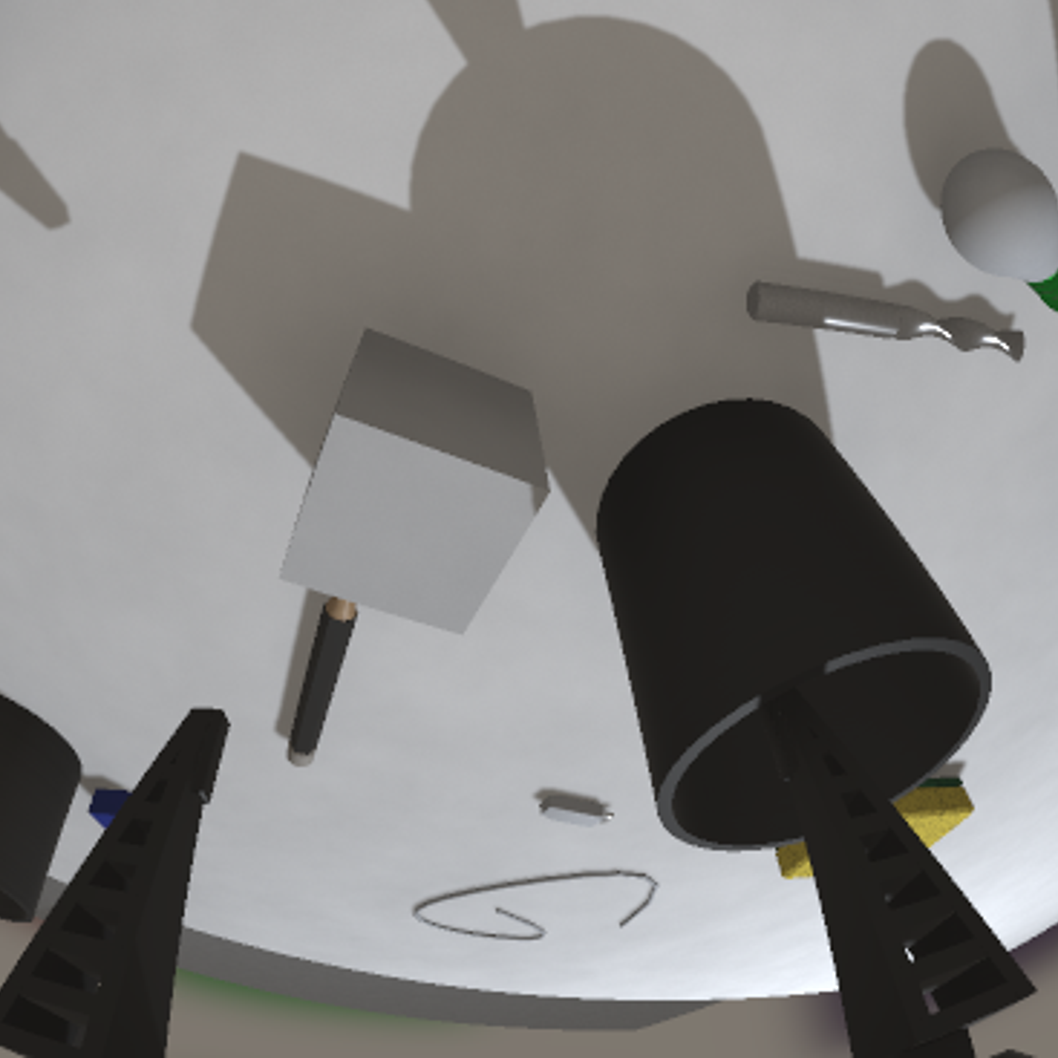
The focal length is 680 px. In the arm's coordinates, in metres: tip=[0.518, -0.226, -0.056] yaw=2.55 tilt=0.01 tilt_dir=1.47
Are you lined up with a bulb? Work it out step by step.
Bulb: at (1013, 226)
Going straight down, the gripper lands at: (487, 584)
Error right in the picture ≈ 0.118 m
Error up in the picture ≈ 0.081 m
Picture right, in the arm's axes = (cos(yaw), sin(yaw)) = (cos(2.55), sin(2.55)) = (-0.830, 0.558)
Picture up, in the arm's axes = (-sin(yaw), cos(yaw)) = (-0.558, -0.830)
Move = error right * picture right + error up * picture up = 0.118 * (-0.830, 0.558) + 0.081 * (-0.558, -0.830) = (-0.143, -0.001) m
Target = tip + move = (0.518, -0.226) + (-0.143, -0.001) = (0.375, -0.227) m
Length of the move = sqrt((-0.143)^2 + (-0.001)^2) = 0.143 m
Lined up (within 0.02 m)? 0.143 >= 0.02, so no
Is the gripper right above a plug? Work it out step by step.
Plug: at (575, 811)
Going straight down, the gripper lands at: (487, 584)
Error right in the picture ≈ 0.035 m
Error up in the picture ≈ -0.172 m
Picture right, in the arm's axes = (cos(yaw), sin(yaw)) = (cos(2.55), sin(2.55)) = (-0.830, 0.558)
Picture up, in the arm's axes = (-sin(yaw), cos(yaw)) = (-0.558, -0.830)
Move = error right * picture right + error up * picture up = 0.035 * (-0.830, 0.558) + (-0.172) * (-0.558, -0.830) = (0.067, 0.162) m
Target = tip + move = (0.518, -0.226) + (0.067, 0.162) = (0.585, -0.064) m
Length of the move = sqrt(0.067^2 + 0.162^2) = 0.175 m
Lined up (within 0.02 m)? 0.175 >= 0.02, so no
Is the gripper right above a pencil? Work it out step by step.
Pencil: at (321, 678)
Going straight down, the gripper lands at: (487, 584)
Error right in the picture ≈ -0.055 m
Error up in the picture ≈ -0.071 m
Picture right, in the arm's axes = (cos(yaw), sin(yaw)) = (cos(2.55), sin(2.55)) = (-0.830, 0.558)
Picture up, in the arm's axes = (-sin(yaw), cos(yaw)) = (-0.558, -0.830)
Move = error right * picture right + error up * picture up = -0.055 * (-0.830, 0.558) + (-0.071) * (-0.558, -0.830) = (0.085, 0.028) m
Target = tip + move = (0.518, -0.226) + (0.085, 0.028) = (0.603, -0.198) m
Length of the move = sqrt(0.085^2 + 0.028^2) = 0.089 m
Lined up (within 0.02 m)? 0.089 >= 0.02, so no
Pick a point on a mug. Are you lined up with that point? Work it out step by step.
Mug: at (771, 609)
Going straight down, the gripper lands at: (487, 584)
Error right in the picture ≈ 0.050 m
Error up in the picture ≈ 0.015 m (as if seen from straight overhead; perspective puts the point's pixel below the landing spot)
Picture right, in the arm's axes = (cos(yaw), sin(yaw)) = (cos(2.55), sin(2.55)) = (-0.830, 0.558)
Picture up, in the arm's axes = (-sin(yaw), cos(yaw)) = (-0.558, -0.830)
Move = error right * picture right + error up * picture up = 0.050 * (-0.830, 0.558) + 0.015 * (-0.558, -0.830) = (-0.050, 0.015) m
Target = tip + move = (0.518, -0.226) + (-0.050, 0.015) = (0.468, -0.211) m
Length of the move = sqrt((-0.050)^2 + 0.015^2) = 0.052 m
Lined up (within 0.02 m)? 0.052 >= 0.02, so no
